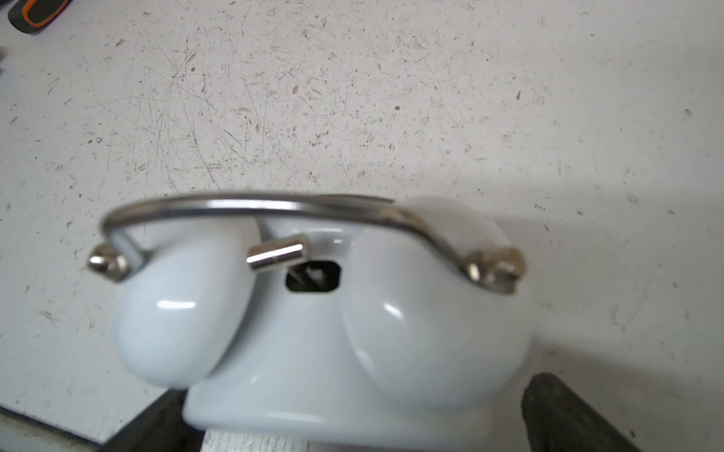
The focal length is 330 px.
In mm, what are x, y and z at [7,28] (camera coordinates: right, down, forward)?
(-348, -181, 311)

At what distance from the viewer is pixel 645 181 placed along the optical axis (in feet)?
0.51

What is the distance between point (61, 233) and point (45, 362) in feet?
0.24

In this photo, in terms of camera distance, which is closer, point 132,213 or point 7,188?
point 132,213

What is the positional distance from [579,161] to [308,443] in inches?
6.90

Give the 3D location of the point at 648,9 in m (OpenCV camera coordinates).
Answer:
(0.171, -0.122, 0.192)

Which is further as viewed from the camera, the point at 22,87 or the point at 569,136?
the point at 22,87

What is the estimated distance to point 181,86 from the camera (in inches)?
9.28

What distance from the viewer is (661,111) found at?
16.6 centimetres

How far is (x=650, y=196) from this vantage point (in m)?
0.15

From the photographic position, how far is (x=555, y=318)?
0.14m

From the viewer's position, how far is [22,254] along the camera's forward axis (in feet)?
0.66

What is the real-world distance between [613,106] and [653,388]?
127mm

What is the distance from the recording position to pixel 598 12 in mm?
198

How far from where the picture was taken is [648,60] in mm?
179

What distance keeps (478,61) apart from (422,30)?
45 mm

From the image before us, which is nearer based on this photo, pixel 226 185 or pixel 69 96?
pixel 226 185

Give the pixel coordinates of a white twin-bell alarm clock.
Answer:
(324,322)
